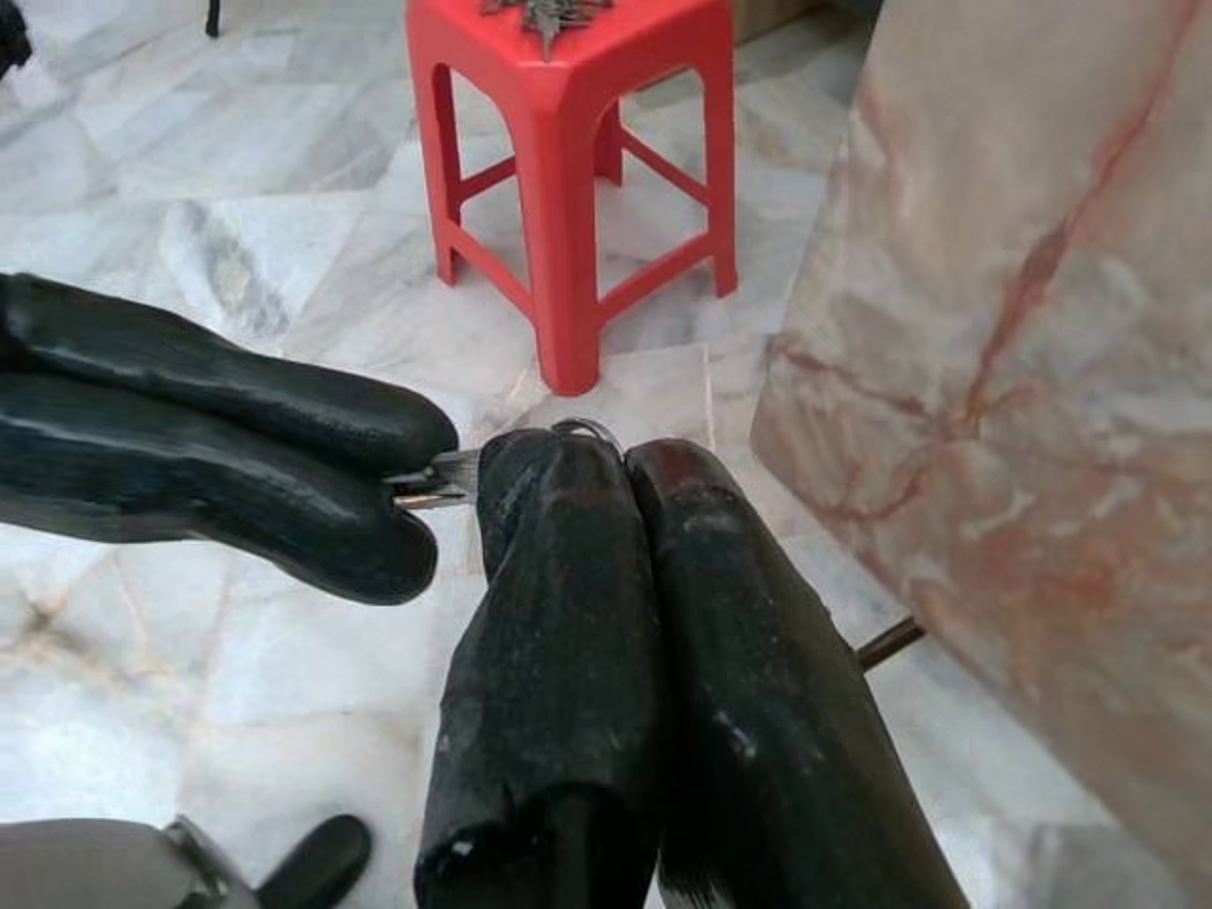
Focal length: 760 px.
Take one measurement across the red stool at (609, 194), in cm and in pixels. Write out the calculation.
True size ≈ 40.1 cm
Opposite edges: (429, 199), (734, 192)
Size in the image = √((734 − 429)² + (199 − 192)²) = 305 px
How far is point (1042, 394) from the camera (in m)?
0.406
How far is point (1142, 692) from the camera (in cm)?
44.7
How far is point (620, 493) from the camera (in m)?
0.074
